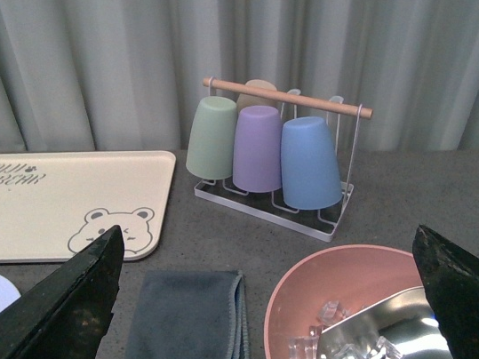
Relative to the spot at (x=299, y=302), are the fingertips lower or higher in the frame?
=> The fingertips are higher in the frame.
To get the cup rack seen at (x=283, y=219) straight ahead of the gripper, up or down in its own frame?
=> In gripper coordinates, pointing straight at the cup rack seen at (x=283, y=219) requires the gripper to move down.
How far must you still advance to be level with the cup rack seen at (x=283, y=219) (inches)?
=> 12.6in.
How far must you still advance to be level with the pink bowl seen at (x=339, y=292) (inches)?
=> 6.3in.
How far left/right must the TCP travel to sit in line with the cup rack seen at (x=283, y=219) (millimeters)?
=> Roughly 65mm to the right for the cup rack seen at (x=283, y=219).
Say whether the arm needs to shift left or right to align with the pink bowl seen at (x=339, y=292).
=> Right, no doubt.
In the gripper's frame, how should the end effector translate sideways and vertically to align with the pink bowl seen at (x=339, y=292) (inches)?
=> The sideways and vertical offset from the gripper's axis to the pink bowl seen at (x=339, y=292) is 3.8in to the right and 8.8in down.
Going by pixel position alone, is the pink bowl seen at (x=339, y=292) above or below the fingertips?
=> In the picture, the pink bowl seen at (x=339, y=292) is below the fingertips.
